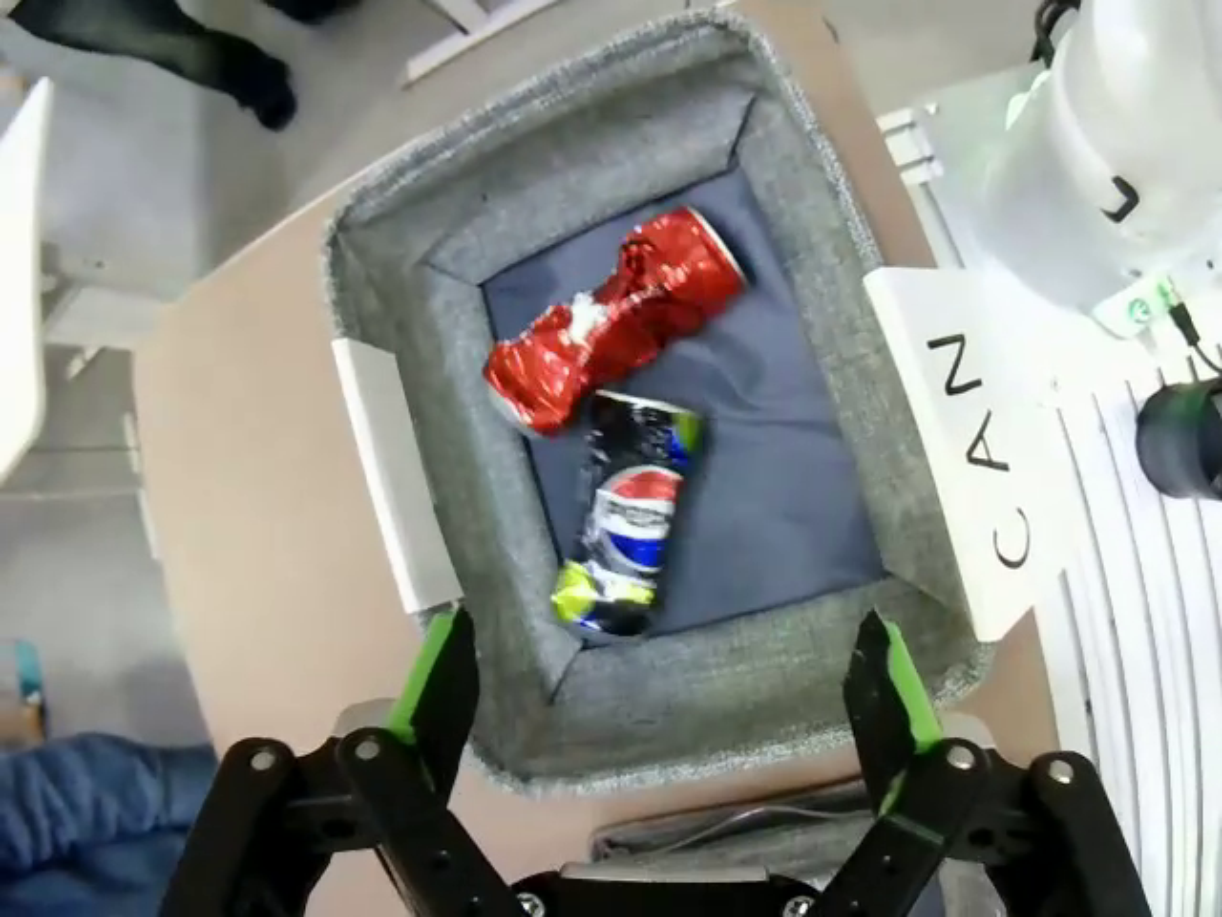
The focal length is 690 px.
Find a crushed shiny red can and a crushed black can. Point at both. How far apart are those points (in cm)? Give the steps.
Crushed shiny red can: at (676, 277), depth ~ 30.3 cm
Crushed black can: at (642, 440), depth ~ 31.6 cm
Difference across the image ~ 7.4 cm
Depth difference = 31.6 - 30.3 = 1.3 cm
Straight-line distance = sqrt(difference across the image**2 + depth difference**2) = sqrt(7.4**2 + 1.3**2) = 7.5 cm
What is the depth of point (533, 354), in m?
0.322
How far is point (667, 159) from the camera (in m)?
0.328
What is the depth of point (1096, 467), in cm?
39.8
